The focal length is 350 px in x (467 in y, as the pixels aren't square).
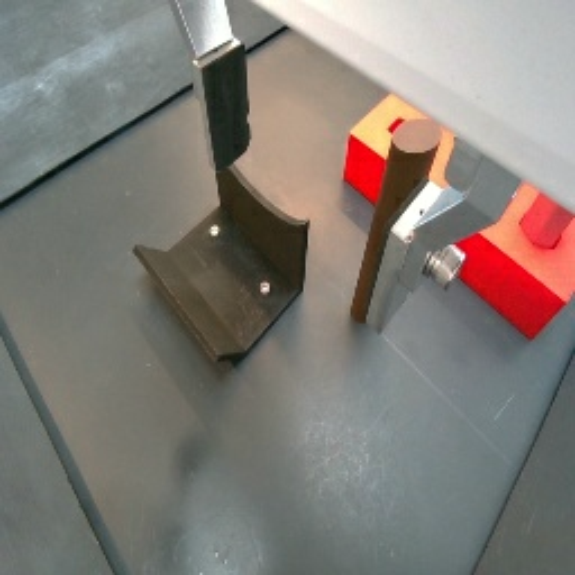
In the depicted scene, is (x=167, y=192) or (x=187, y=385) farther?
(x=167, y=192)

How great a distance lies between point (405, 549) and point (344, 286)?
0.17 m

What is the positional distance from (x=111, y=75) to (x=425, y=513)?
19.27 inches

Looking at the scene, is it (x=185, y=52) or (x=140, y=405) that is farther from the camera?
(x=185, y=52)

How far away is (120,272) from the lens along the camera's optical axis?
0.35 m

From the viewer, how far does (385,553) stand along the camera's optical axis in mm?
249

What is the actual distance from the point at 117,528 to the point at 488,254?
1.150 feet

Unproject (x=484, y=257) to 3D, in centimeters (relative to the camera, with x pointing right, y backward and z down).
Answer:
(18.8, -32.2, -2.1)

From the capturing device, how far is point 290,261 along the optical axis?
324mm

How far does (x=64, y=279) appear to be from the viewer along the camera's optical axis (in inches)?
13.65

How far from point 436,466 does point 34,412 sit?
322mm

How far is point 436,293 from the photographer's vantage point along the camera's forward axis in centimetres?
34.5

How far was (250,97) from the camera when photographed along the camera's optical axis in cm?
48.1

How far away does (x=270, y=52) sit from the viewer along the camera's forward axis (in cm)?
53.0

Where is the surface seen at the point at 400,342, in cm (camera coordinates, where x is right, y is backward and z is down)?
(11.0, -32.1, 3.8)

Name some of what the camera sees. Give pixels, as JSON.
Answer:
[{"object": "tall brown oval peg", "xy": [387, 225]}]

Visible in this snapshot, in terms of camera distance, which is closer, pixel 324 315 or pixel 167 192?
pixel 324 315

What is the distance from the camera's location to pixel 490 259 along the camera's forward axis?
0.32 meters
